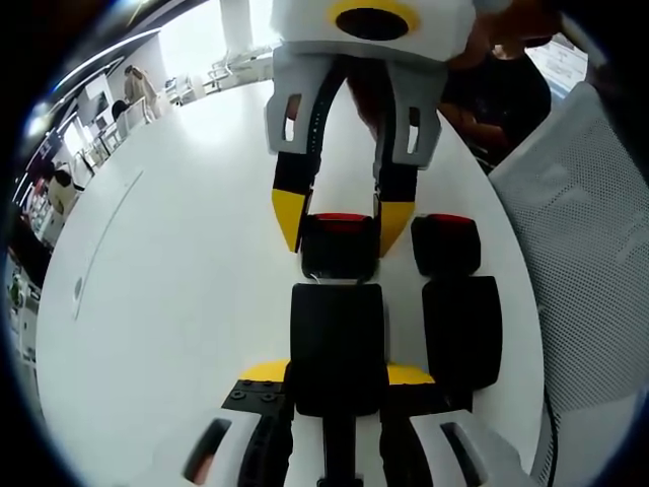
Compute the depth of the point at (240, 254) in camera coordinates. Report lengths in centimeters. 15.7
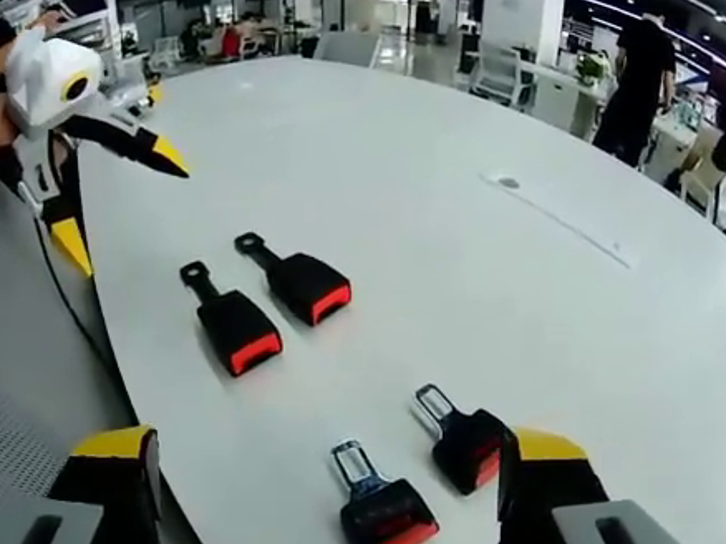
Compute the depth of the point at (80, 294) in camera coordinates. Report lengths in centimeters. 30.8
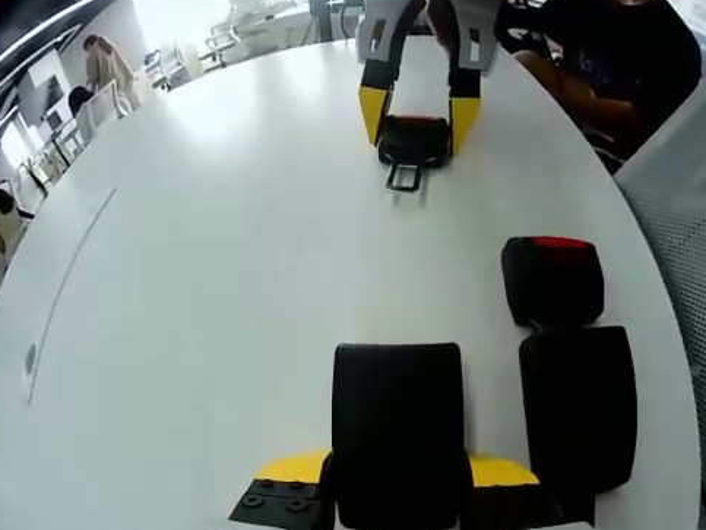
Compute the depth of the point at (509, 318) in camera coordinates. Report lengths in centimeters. 14.1
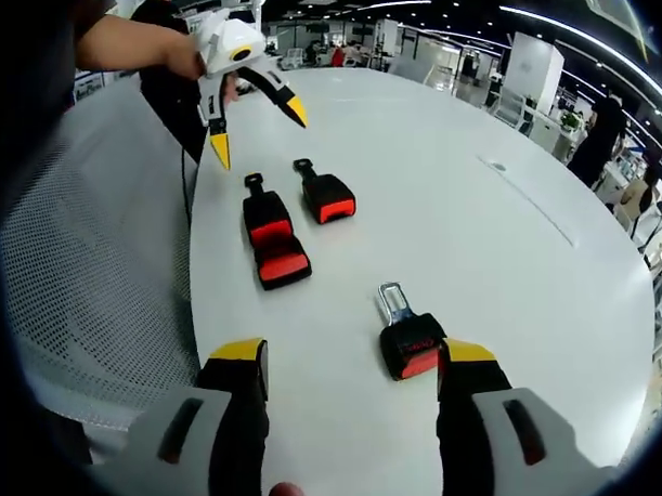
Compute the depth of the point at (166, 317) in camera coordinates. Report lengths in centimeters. 18.3
